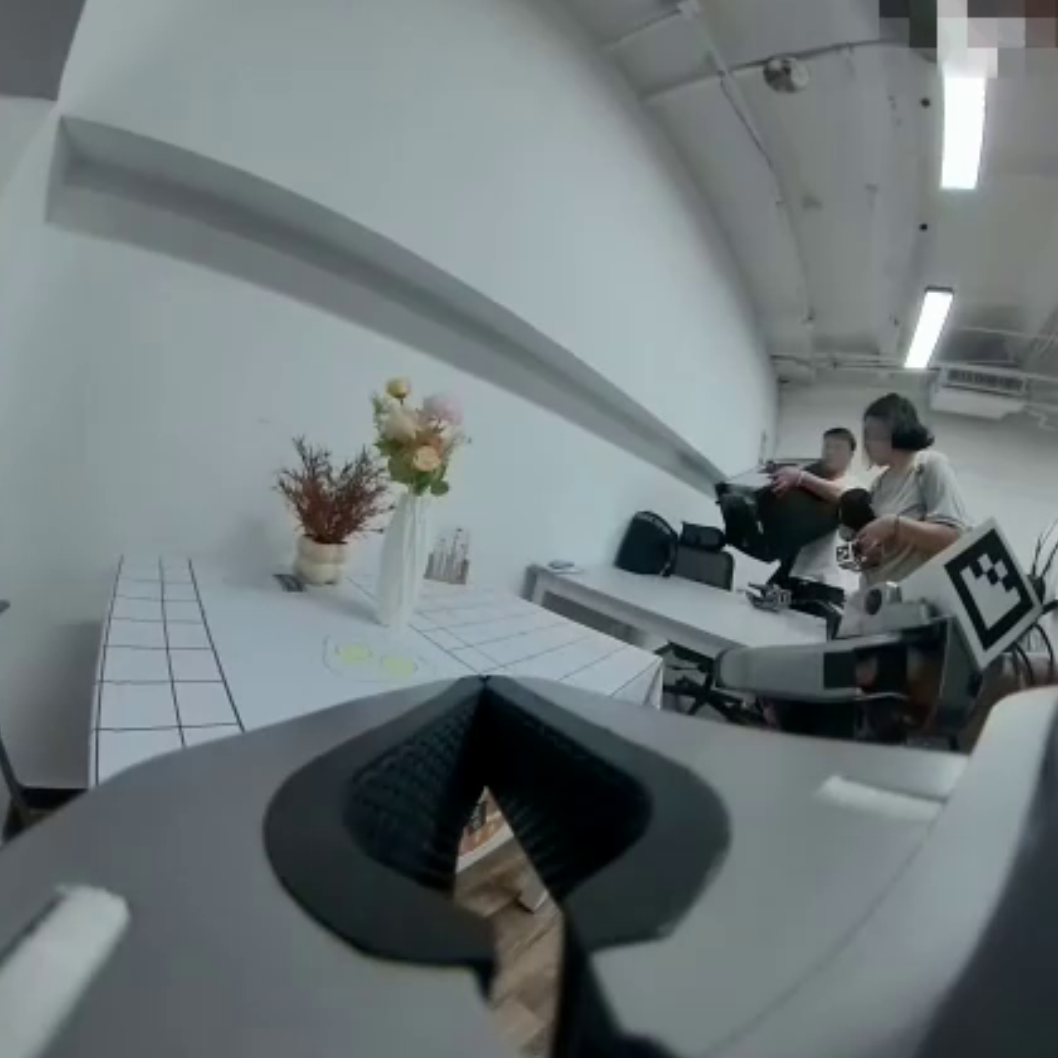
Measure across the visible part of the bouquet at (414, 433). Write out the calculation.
Actual size ≈ 12.7 cm
Edges: (396, 481), (428, 399)
Size in pixels = √((428 - 396)² + (481 - 399)²) = 88 px
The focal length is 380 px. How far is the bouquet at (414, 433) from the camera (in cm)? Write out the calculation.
Depth = focal length × actual size / size in pixels = 380 × 12.7 / 88 = 54.8 cm
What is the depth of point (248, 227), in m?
0.639
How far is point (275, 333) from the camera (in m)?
0.735
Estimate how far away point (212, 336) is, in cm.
64.9
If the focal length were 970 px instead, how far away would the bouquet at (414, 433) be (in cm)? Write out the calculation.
Depth = focal length × actual size / size in pixels = 970 × 12.7 / 88 = 140.0 cm
